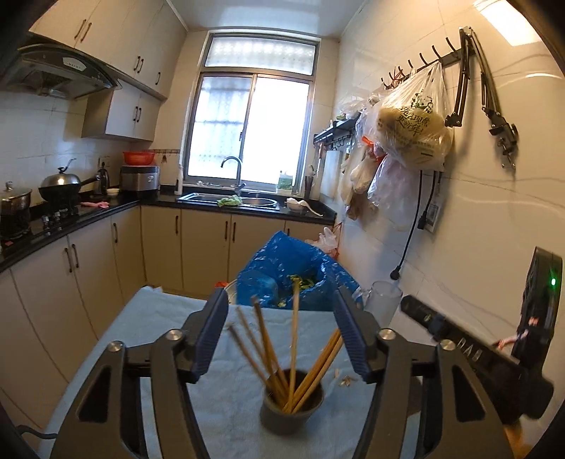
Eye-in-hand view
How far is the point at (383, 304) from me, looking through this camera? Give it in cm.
about 43.1 cm
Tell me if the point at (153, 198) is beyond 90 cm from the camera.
yes
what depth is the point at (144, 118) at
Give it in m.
about 1.410 m
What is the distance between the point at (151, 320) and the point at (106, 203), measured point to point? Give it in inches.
about 43.5 in
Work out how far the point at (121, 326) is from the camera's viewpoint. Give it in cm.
about 36.2 cm
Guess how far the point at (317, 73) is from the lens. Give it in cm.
about 164.3 cm
